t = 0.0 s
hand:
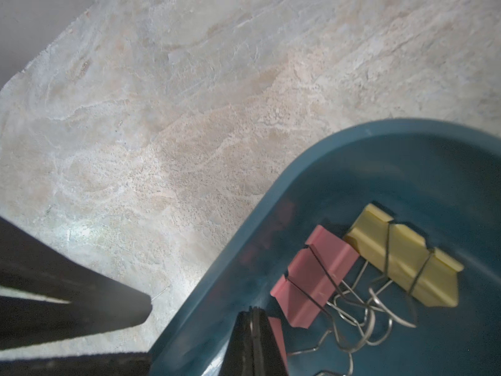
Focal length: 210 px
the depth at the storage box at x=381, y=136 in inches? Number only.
3.0
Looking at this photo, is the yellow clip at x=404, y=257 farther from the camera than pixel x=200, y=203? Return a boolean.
False
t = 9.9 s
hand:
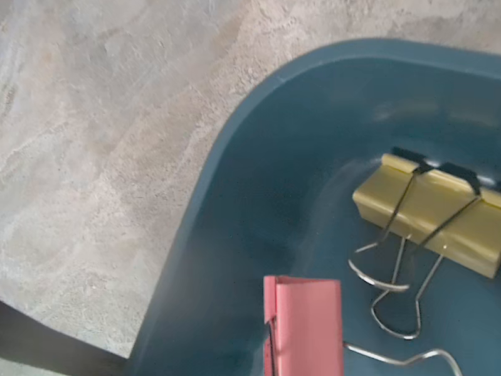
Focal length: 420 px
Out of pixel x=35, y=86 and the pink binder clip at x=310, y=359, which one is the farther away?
pixel x=35, y=86
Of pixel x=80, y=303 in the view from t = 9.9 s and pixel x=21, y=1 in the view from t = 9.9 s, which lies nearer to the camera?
pixel x=80, y=303 in the view from t = 9.9 s
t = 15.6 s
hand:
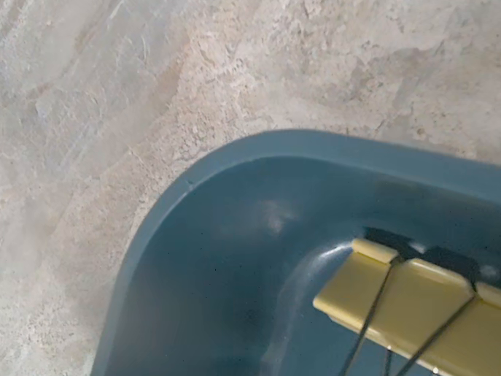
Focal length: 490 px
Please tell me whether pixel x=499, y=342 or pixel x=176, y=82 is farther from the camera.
pixel x=176, y=82
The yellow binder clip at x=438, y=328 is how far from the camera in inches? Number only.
4.8
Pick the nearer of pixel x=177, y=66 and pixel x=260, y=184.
pixel x=260, y=184
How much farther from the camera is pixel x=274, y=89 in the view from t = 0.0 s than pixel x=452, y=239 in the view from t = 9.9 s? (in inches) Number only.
1.4
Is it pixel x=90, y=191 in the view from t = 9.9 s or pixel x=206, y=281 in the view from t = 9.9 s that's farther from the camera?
pixel x=90, y=191 in the view from t = 9.9 s
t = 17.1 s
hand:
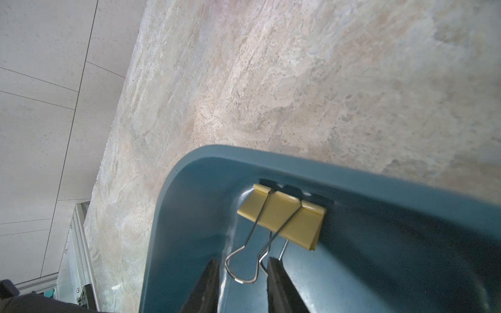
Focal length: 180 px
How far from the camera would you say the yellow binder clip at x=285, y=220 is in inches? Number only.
4.3
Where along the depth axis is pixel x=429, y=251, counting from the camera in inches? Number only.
3.3
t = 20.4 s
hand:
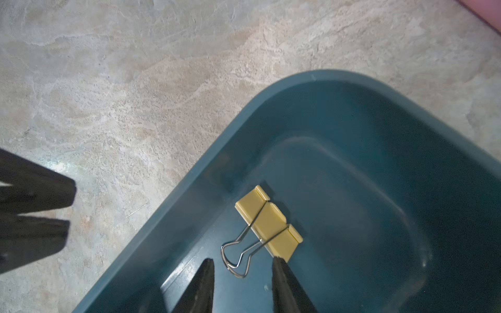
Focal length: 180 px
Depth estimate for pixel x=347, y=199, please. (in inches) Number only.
5.2
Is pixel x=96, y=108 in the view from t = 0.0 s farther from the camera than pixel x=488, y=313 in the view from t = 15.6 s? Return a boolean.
True
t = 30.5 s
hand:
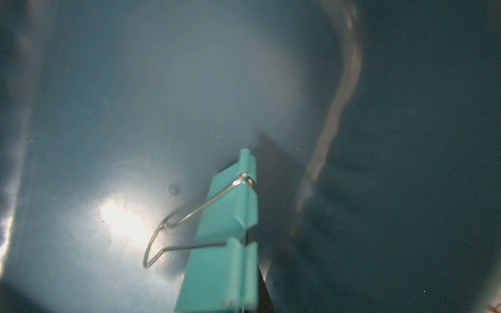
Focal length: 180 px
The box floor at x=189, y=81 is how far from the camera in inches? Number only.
3.3
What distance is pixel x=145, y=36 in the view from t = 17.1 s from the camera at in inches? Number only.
11.2
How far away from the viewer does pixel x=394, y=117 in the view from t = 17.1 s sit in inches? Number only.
3.9
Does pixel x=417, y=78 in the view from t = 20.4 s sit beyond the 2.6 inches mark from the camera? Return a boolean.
True
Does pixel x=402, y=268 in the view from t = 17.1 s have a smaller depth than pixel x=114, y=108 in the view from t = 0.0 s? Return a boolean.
True
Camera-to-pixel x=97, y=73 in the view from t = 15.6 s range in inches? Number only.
10.1
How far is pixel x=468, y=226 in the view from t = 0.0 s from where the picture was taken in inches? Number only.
3.7
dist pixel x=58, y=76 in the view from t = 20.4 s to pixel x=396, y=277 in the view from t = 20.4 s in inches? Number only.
14.3
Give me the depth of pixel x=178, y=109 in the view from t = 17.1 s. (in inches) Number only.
8.5
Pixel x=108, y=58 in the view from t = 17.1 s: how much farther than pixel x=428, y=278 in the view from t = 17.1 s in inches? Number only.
10.8
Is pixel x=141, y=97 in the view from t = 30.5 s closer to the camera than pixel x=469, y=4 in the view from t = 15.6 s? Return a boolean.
True
